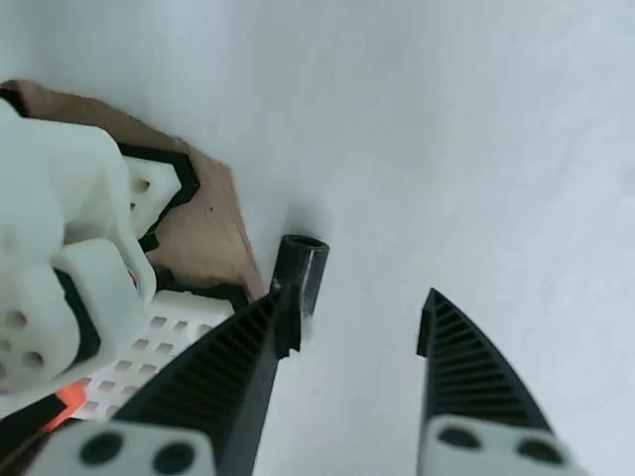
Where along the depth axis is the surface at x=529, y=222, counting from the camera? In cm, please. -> About 16.2 centimeters from the camera.
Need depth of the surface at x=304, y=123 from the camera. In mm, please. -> About 159 millimeters from the camera.
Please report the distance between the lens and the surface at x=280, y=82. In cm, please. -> Maybe 15.7 centimeters.
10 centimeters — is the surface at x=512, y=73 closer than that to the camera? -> No.
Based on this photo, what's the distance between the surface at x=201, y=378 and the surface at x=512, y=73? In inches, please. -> Roughly 5.4 inches in a straight line.
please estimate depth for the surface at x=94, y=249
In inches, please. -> The depth is 4.7 inches.
